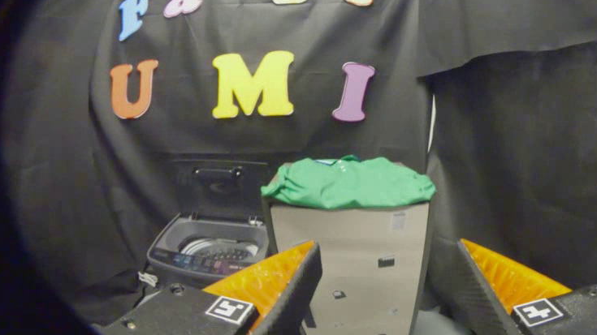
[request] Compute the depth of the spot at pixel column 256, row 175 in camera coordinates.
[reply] 35.0 inches
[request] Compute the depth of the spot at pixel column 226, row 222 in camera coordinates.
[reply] 37.7 inches
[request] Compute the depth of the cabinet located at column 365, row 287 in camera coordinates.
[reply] 24.9 inches
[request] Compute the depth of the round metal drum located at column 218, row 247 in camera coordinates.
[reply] 37.1 inches
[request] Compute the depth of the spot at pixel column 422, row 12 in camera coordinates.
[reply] 36.3 inches
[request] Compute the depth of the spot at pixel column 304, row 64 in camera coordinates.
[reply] 42.9 inches
